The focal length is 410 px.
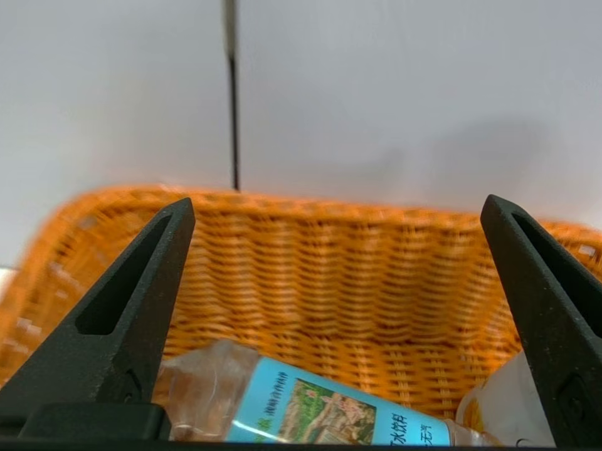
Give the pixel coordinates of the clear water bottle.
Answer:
(298, 410)

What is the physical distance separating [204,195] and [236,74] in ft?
0.223

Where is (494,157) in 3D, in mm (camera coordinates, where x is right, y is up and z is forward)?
(92, 32, 194)

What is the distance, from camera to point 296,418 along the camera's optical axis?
15.7cm

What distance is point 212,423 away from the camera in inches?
6.11

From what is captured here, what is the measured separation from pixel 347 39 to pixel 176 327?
0.610 feet

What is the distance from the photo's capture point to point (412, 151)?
7.51 inches

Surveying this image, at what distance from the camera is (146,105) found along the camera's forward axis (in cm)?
17.2

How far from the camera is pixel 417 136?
18.4cm

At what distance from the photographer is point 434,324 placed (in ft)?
0.816

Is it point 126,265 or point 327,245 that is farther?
point 327,245

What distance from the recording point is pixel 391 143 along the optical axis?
0.187 m

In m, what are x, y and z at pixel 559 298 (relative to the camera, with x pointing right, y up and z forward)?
(0.053, -0.015, 0.083)

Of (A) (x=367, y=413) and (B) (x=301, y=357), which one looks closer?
(A) (x=367, y=413)

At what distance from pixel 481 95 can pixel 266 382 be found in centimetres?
14.8

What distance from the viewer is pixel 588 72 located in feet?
0.523

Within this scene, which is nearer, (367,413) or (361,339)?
(367,413)

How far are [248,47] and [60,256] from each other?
12.2 centimetres
